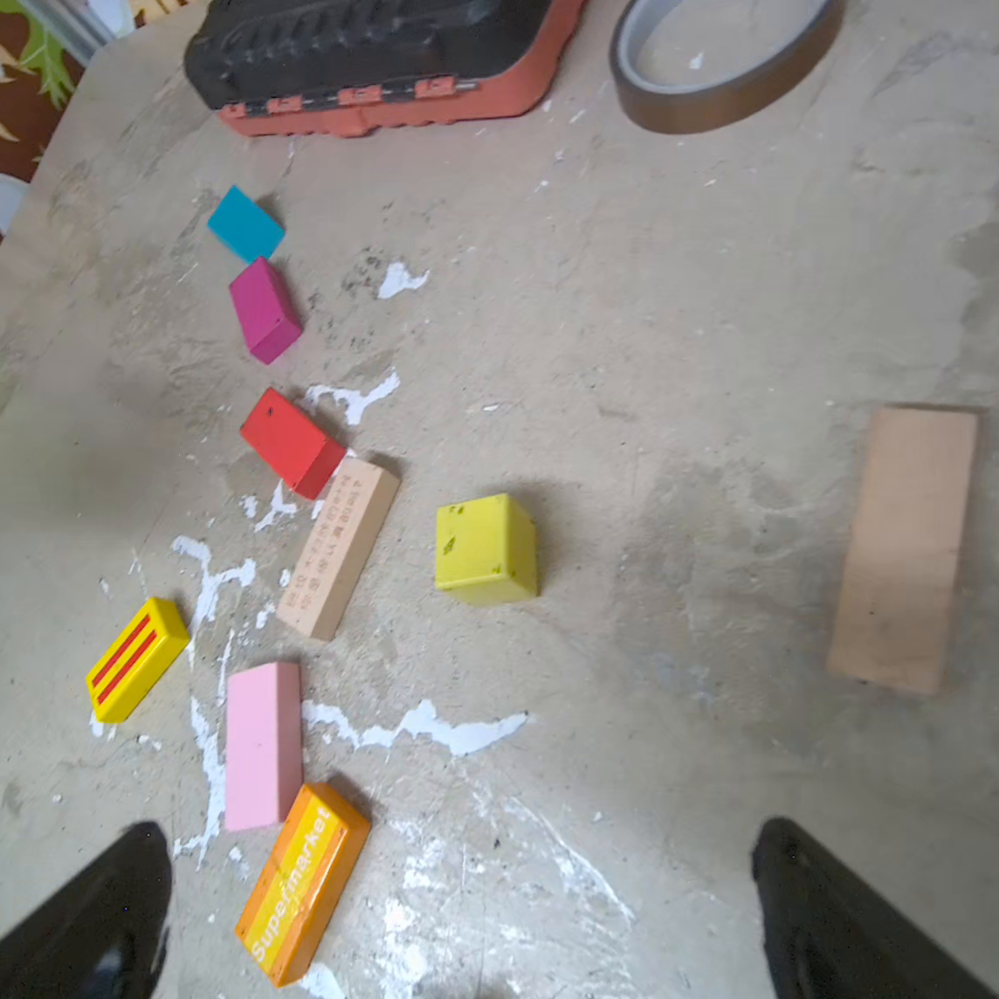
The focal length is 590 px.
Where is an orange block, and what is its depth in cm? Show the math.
Position in the image: (303, 885)
Edge pixels: (265, 868), (338, 901)
Span in pixels = sqrt((338 - 265)**2 + (901 - 868)**2) = 80 px
True span ~ 3.1 cm
Distance = focal length * true span / span in pixels = 590 * 3.1 / 80 = 22.9 cm
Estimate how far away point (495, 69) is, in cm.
27.5
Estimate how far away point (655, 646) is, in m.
0.197
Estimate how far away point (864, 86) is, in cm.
22.4
